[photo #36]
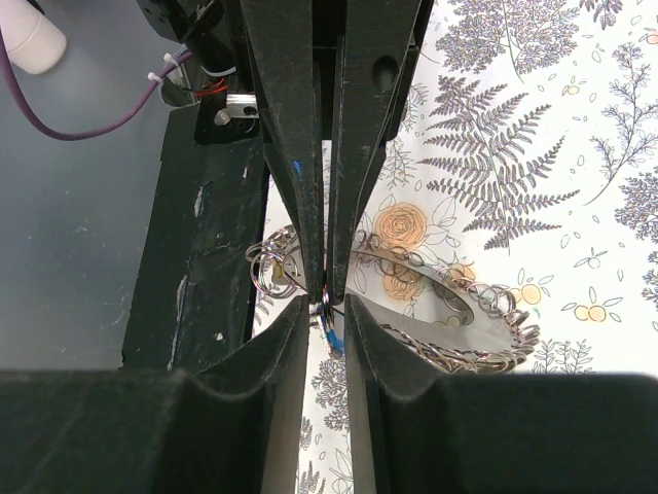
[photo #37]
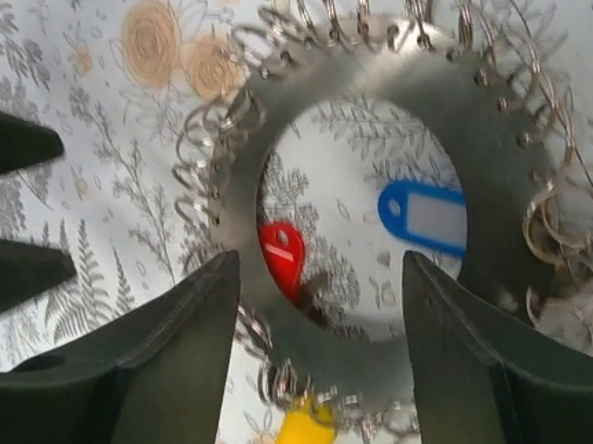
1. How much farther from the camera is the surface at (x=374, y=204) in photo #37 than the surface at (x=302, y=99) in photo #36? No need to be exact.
0.07 metres.
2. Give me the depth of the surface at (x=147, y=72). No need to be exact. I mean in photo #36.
About 0.48 metres.
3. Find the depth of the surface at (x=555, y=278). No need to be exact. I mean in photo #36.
About 0.25 metres.
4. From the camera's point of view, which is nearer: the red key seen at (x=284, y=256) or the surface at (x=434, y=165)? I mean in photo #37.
The surface at (x=434, y=165).
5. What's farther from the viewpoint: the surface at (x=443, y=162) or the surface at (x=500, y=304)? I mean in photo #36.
The surface at (x=443, y=162).
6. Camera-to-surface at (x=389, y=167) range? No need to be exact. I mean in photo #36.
About 0.32 metres.
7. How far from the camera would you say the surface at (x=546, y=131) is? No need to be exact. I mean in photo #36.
About 0.29 metres.
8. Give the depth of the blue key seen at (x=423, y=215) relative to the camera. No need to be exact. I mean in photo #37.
About 0.18 metres.
